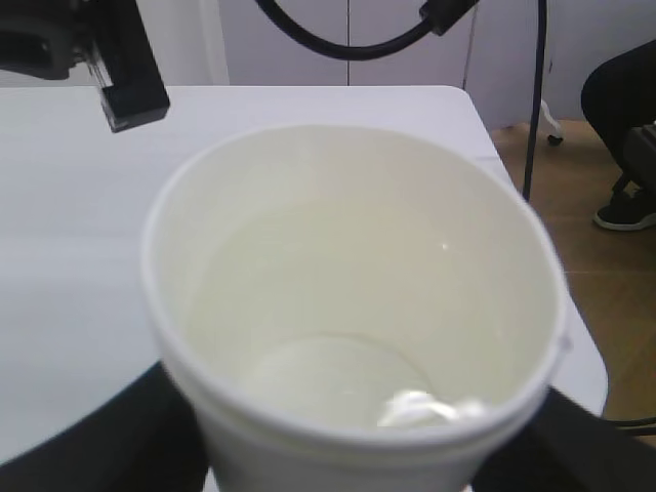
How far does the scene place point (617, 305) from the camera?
1.399 meters

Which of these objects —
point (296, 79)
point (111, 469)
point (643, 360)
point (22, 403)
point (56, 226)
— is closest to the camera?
point (111, 469)

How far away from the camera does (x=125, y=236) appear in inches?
13.76

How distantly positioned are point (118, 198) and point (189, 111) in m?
0.180

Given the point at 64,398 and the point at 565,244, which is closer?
the point at 64,398

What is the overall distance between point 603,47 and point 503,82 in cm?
40.9

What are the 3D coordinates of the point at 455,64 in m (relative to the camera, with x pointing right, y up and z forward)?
(0.507, 0.656, 2.014)

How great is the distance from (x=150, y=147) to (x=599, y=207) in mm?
1738

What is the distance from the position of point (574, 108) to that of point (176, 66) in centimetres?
168.0

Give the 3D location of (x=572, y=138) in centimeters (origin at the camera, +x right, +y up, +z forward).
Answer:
(107.7, 39.8, 224.0)

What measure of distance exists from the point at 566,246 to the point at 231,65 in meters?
1.348

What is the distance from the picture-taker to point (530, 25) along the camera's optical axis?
1957 millimetres

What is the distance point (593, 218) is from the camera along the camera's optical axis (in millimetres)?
1729

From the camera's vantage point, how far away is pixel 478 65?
2038 millimetres

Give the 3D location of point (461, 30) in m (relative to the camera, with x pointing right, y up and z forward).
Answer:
(0.509, 0.758, 1.934)

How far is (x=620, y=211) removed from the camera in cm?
169.7

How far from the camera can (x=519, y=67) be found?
6.732ft

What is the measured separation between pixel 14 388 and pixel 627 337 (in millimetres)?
1418

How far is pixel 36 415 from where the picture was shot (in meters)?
0.232

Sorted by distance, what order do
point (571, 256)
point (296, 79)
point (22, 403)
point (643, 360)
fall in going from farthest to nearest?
point (296, 79) > point (571, 256) > point (643, 360) > point (22, 403)

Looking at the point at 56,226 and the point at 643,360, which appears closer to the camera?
the point at 56,226

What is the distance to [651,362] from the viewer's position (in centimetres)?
124.0

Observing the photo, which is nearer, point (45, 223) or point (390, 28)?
point (45, 223)
